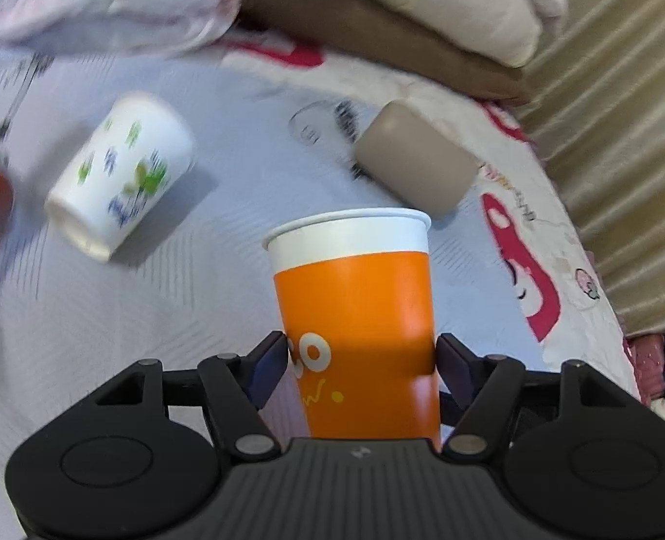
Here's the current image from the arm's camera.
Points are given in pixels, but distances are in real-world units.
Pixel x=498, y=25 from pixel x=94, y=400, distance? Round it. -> about 0.68 m
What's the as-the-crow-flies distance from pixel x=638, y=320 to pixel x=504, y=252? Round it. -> about 0.54 m
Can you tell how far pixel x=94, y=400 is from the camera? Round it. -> about 0.07 m
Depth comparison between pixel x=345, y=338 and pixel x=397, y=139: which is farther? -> pixel x=397, y=139
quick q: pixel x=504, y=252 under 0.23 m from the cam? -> no
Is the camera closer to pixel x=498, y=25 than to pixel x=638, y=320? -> yes
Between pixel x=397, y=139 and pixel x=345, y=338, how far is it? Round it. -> about 0.22 m
